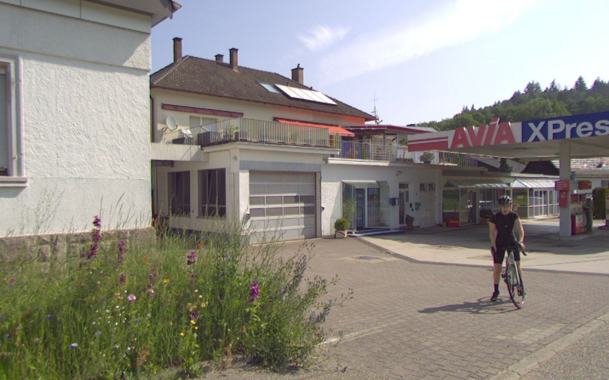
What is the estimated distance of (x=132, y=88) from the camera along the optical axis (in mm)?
7348

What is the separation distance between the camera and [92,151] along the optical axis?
688cm

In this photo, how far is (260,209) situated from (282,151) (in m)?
2.62

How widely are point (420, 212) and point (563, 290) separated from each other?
19580 millimetres

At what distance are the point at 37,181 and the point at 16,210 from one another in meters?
0.48

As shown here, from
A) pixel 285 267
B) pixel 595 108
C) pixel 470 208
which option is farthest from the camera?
pixel 470 208

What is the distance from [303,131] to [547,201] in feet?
105

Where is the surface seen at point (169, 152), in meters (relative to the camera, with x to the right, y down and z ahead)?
(-5.52, -1.49, 18.45)

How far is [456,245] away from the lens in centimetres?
1863

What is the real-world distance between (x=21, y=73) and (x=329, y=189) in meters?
17.0

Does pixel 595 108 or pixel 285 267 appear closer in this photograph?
pixel 285 267

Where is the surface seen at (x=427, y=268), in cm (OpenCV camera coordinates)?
(323, 201, 1264)

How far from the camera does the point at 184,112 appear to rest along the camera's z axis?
24.1 meters

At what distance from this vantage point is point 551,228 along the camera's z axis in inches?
1102

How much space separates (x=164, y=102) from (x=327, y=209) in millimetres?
9825

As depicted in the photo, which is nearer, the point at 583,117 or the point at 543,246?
the point at 543,246

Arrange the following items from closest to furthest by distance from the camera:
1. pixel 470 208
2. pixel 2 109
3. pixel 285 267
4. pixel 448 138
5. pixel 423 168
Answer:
pixel 2 109
pixel 285 267
pixel 448 138
pixel 423 168
pixel 470 208

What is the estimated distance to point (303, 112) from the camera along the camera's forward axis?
30519 millimetres

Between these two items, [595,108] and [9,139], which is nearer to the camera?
[9,139]

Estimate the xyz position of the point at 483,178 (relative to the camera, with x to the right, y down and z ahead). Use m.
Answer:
(12.35, -0.74, 33.74)

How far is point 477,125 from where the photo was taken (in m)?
23.8

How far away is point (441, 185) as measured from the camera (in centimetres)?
2991

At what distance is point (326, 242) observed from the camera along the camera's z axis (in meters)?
19.3
